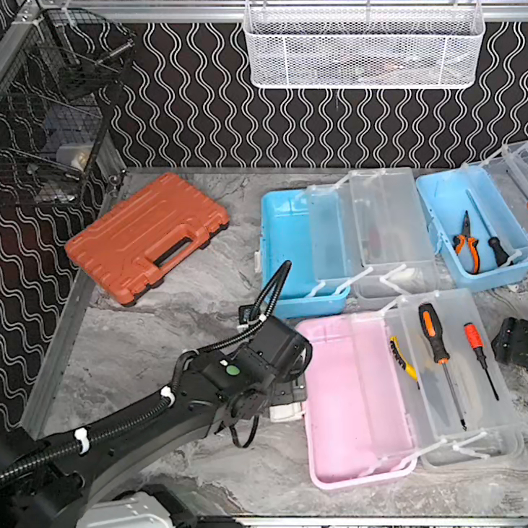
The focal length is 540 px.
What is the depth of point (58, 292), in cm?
103.5
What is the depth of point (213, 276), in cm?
105.6
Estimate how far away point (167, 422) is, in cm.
52.5
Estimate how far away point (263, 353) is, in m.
0.67
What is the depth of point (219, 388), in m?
0.59
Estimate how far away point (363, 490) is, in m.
0.81
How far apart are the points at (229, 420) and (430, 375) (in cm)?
35.4
